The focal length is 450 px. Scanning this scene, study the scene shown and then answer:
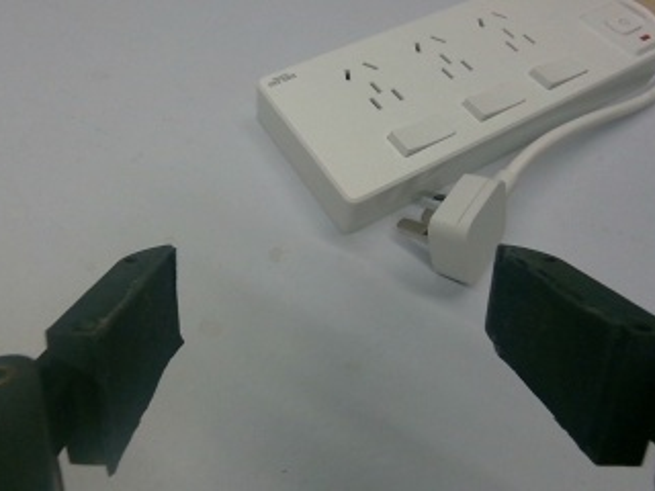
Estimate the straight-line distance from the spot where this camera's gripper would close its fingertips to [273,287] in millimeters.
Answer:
79

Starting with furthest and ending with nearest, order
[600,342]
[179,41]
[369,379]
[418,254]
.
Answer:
1. [179,41]
2. [418,254]
3. [369,379]
4. [600,342]

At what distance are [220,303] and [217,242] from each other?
0.030m

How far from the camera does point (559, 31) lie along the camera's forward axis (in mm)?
249

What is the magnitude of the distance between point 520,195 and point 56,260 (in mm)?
218

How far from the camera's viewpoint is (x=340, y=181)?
18.8 cm

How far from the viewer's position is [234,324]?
17.8 centimetres

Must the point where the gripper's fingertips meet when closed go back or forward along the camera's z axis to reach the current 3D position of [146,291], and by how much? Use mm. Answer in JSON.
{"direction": "back", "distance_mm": 34}

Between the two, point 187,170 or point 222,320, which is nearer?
point 222,320

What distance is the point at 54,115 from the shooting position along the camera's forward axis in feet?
0.741

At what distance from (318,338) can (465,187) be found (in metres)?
0.085

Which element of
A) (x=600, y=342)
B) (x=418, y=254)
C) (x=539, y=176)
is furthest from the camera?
(x=539, y=176)

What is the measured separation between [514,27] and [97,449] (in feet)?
0.895

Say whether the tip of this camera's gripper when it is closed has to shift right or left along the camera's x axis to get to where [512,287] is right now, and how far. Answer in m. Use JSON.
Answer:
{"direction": "right", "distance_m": 0.037}

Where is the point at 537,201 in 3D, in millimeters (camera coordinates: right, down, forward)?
(101, -21, 223)

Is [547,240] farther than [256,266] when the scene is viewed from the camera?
Yes

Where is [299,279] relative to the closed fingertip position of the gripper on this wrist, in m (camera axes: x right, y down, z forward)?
(-0.012, 0.008, 0.078)

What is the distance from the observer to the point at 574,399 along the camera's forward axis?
0.078m

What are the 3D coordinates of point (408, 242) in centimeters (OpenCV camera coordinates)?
(3.6, -0.1, 20.5)

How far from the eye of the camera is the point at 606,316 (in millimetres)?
72

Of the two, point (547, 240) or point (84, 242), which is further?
point (547, 240)

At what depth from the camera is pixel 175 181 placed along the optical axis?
0.691 feet

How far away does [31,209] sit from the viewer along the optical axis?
19.6 centimetres

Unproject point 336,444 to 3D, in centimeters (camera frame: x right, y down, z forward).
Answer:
(0.3, 7.1, 16.0)

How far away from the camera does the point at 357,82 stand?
0.219 metres

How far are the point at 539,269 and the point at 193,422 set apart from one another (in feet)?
0.422
